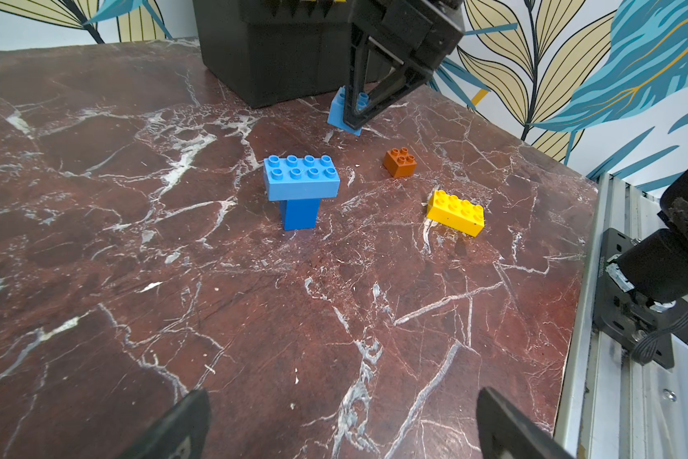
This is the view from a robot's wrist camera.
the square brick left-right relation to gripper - Left
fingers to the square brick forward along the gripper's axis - 0.188 meters
